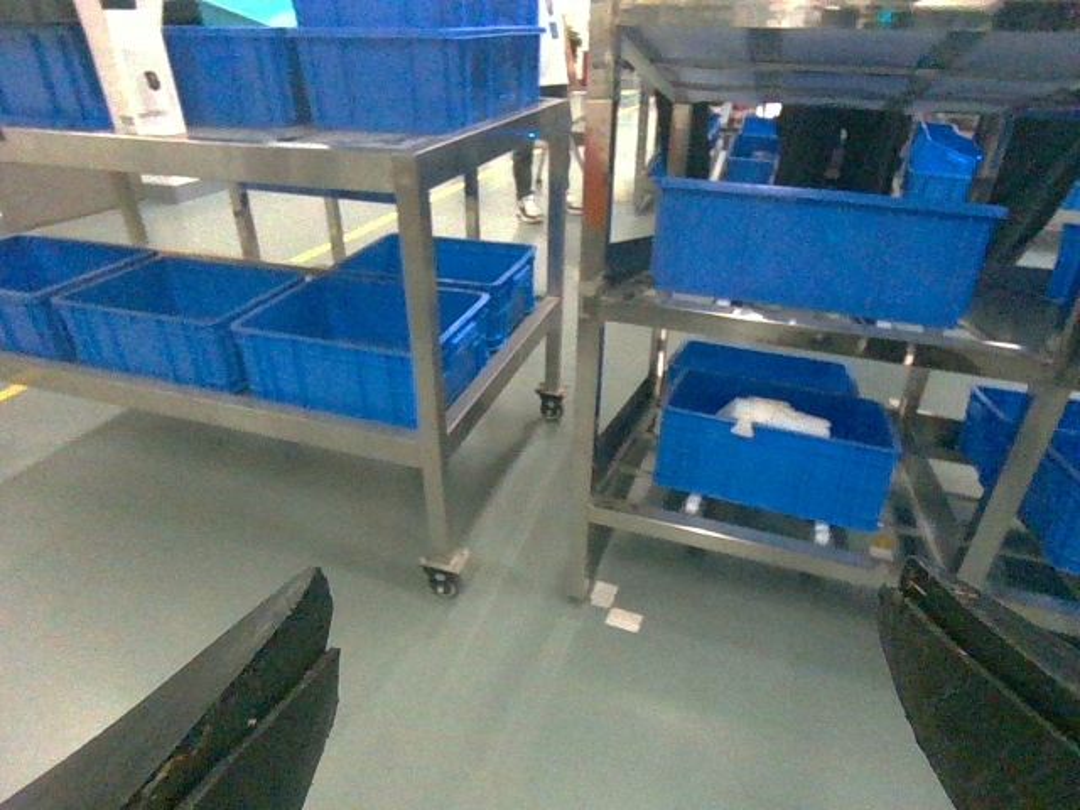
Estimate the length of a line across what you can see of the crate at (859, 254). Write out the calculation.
True size ≈ 46.1 cm
Edge pixels: (656, 232), (978, 268)
Size in pixels = √((978 − 656)² + (268 − 232)²) = 324 px
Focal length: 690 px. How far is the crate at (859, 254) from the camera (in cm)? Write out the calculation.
Distance from the camera = focal length × true size ÷ size in pixels = 690 × 46.1 ÷ 324 = 98.2 cm
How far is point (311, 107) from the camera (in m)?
1.316
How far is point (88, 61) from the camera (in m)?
1.236
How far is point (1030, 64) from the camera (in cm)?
93.8
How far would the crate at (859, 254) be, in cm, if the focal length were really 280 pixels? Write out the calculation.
Distance from the camera = focal length × true size ÷ size in pixels = 280 × 46.1 ÷ 324 = 39.8 cm
